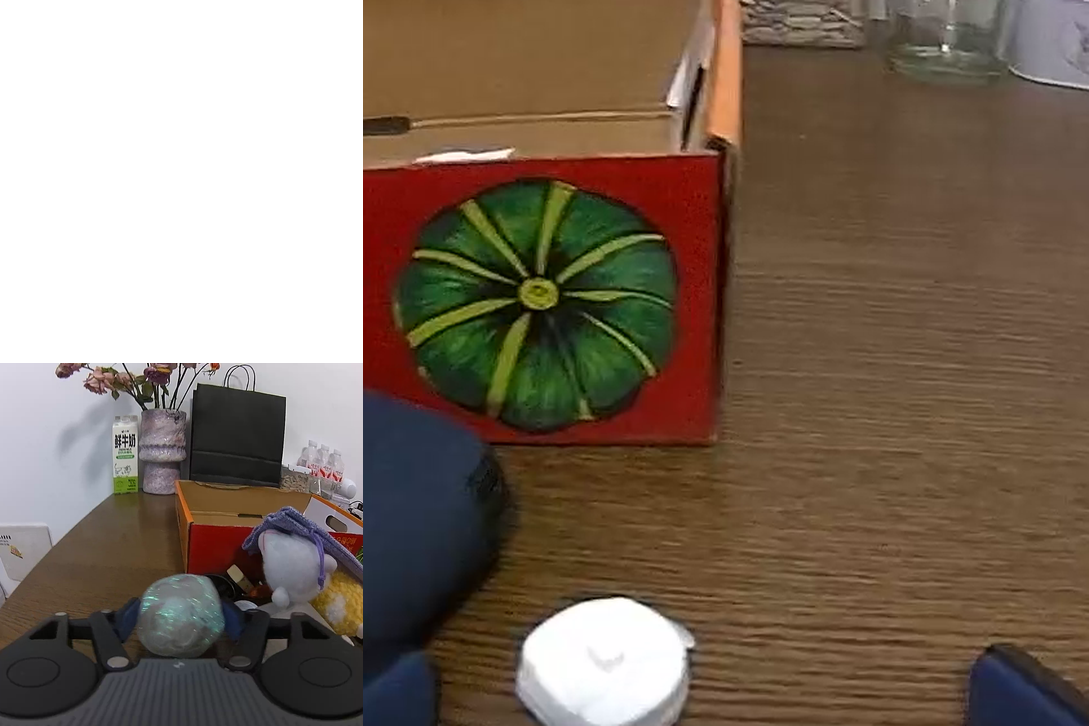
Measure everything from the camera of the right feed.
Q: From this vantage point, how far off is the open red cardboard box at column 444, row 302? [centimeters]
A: 19 centimeters
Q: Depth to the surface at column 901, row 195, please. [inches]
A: 14 inches
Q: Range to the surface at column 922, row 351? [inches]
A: 10 inches
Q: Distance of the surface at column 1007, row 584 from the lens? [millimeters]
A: 184 millimeters
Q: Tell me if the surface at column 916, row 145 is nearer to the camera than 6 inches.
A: no
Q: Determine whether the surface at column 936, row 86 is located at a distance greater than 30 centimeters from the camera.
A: yes
